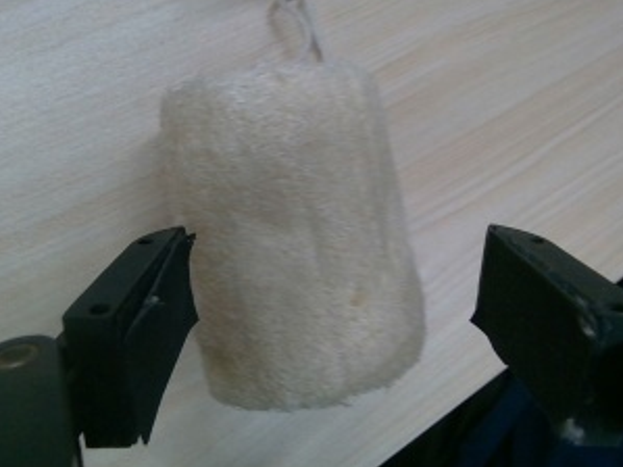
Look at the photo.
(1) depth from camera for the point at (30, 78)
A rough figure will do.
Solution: The point at (30, 78) is at a depth of 122 mm.
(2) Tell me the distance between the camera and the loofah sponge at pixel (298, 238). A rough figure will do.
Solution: In this image, the depth of the loofah sponge at pixel (298, 238) is roughly 99 mm.
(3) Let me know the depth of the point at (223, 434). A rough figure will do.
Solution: In camera coordinates, the point at (223, 434) has a depth of 163 mm.
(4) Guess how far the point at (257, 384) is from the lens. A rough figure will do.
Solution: The point at (257, 384) lies at roughly 103 mm from the camera.
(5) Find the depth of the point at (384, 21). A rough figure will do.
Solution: As far as I can tell, the point at (384, 21) is 164 mm from the camera.
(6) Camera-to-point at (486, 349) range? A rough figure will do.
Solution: As far as I can tell, the point at (486, 349) is 207 mm from the camera.
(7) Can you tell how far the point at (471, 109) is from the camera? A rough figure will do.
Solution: The point at (471, 109) lies at roughly 186 mm from the camera.
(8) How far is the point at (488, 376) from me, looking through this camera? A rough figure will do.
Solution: The estimated depth of the point at (488, 376) from the camera is 209 mm.
